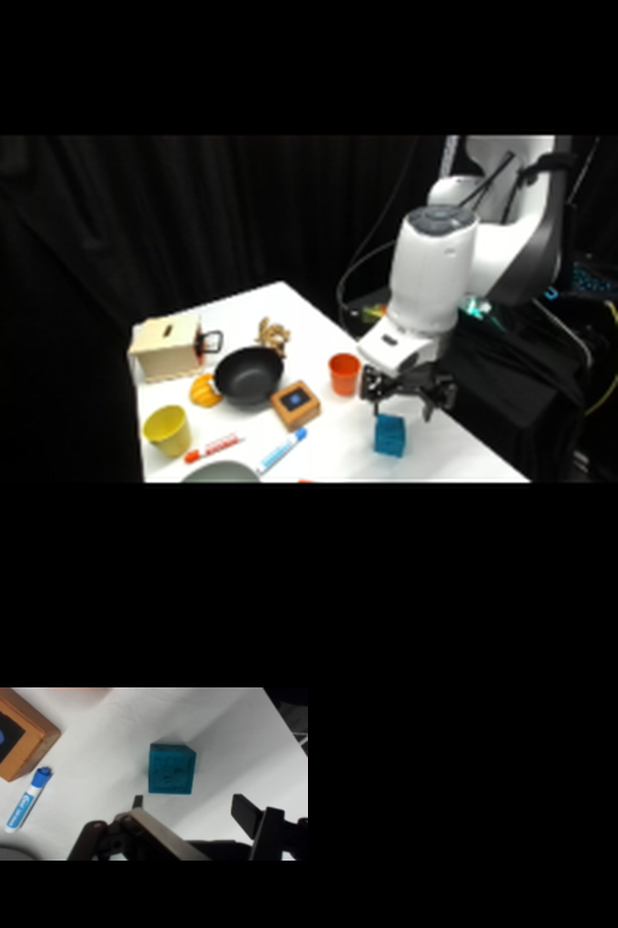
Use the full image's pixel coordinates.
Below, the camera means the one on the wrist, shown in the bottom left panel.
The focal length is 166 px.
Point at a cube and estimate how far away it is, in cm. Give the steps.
Position in the image: (172, 769)
Endpoints: (149, 769), (194, 769)
Size in pixels = 194 − 149 = 45 px
Actual size ≈ 5.4 cm
Depth = focal length × actual size ÷ size in pixels = 166 × 5.4 ÷ 45 = 19.9 cm
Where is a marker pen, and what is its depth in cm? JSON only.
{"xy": [29, 798], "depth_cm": 24.4}
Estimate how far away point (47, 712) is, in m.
0.22
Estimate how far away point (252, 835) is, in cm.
11.8
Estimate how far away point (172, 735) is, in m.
0.24
